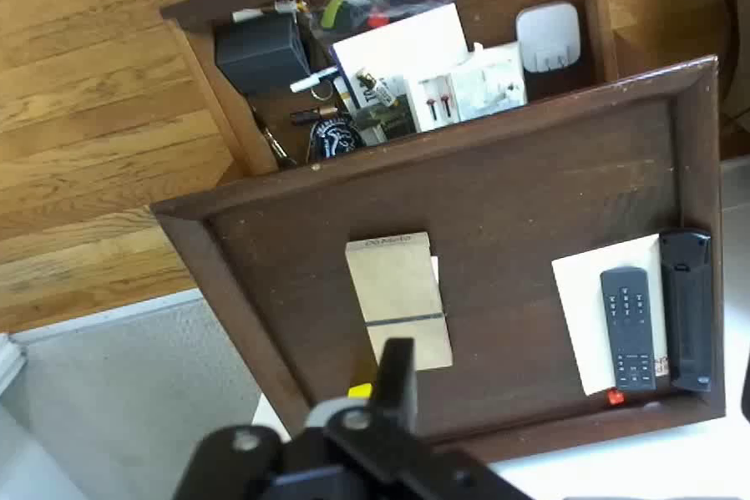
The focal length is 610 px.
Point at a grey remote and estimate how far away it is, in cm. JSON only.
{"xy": [625, 285], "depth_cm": 60.1}
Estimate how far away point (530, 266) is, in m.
0.629
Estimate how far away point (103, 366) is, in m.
1.592
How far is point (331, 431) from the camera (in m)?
0.112
